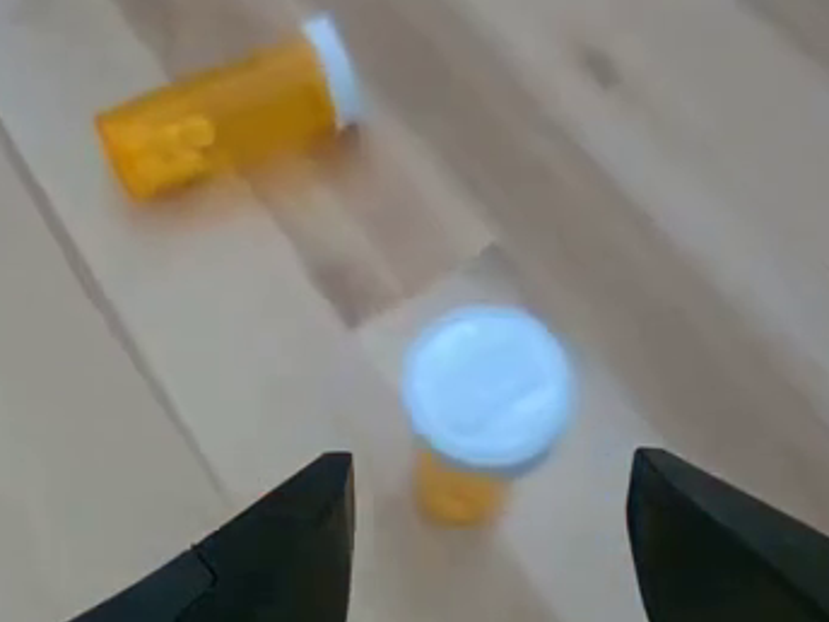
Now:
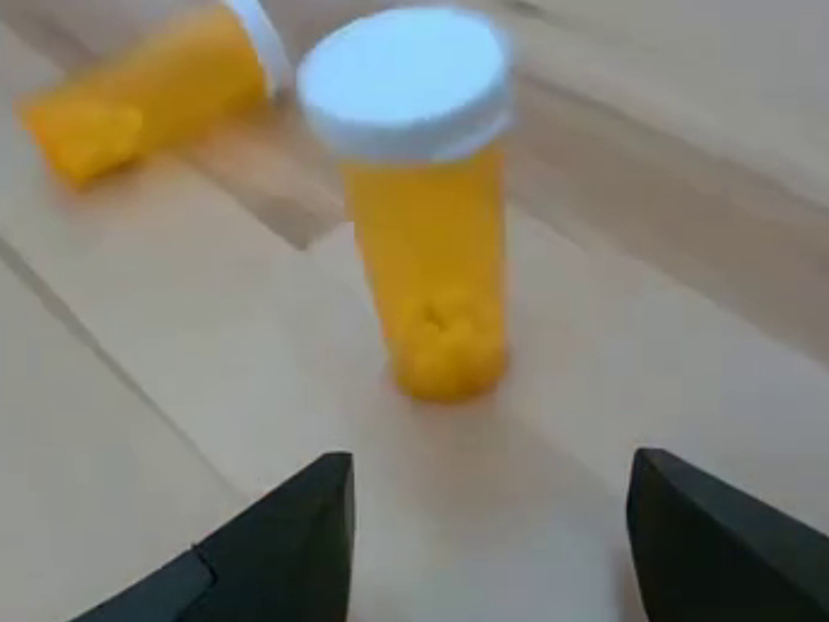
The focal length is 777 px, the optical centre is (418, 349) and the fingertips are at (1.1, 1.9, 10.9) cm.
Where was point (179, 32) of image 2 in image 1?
[257, 63]
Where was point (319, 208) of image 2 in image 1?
[370, 279]
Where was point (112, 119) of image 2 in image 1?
[182, 140]
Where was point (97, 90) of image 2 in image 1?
[171, 111]
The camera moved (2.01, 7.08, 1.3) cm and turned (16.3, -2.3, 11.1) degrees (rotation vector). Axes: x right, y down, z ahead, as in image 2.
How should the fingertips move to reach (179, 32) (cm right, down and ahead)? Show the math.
Match in image 1: (257, 63)
Lens distortion: small
Corrected for the turn = (257, 63) rotated by (-16.3, 2.3, -11.1) degrees = (269, 326)
Parallax in y = 326 - 32 = 294 px
Pixels from centre = 326 - 349 = -23 px
Depth = (focal length · move down - pixels from centre · move ahead) / parallax = (777 · 7.08 - (-23) · 1.3) / 294 = (5501.16 - (-29.9)) / 294 = 5531.06 / 294 = 18.8 cm
Right of the camera = (x - centre x) · depth / focal length = (179 - 418) · 18.8 / 777 = -5.8 cm
Down from the camera = (y - centre y) · depth / focal length = (32 - 349) · 18.8 / 777 = -7.7 cm
Offset = (right, down, depth) - fingertips = (-5.8, -7.7, 18.8) - (1.1, 1.9, 10.9) = (-6.9, -9.6, 7.9) cm
Would the fingertips close on that exact spot? no
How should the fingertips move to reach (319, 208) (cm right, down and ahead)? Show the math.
Match in image 1: (370, 279)
Lens distortion: small
Corrected for the turn = (370, 279) rotated by (-16.3, 2.3, -11.1) degrees = (410, 508)
Parallax in y = 508 - 208 = 300 px
Pixels from centre = 508 - 349 = 159 px
Depth = (focal length · move down - pixels from centre · move ahead) / parallax = (777 · 7.08 - 159 · 1.3) / 300 = (5501.16 - 206.7) / 300 = 5294.46 / 300 = 17.6 cm
Right of the camera = (x - centre x) · depth / focal length = (319 - 418) · 17.6 / 777 = -2.2 cm
Down from the camera = (y - centre y) · depth / focal length = (208 - 349) · 17.6 / 777 = -3.2 cm
Offset = (right, down, depth) - fingertips = (-2.2, -3.2, 17.6) - (1.1, 1.9, 10.9) = (-3.3, -5.1, 6.7) cm
Would the fingertips close on that exact spot? no
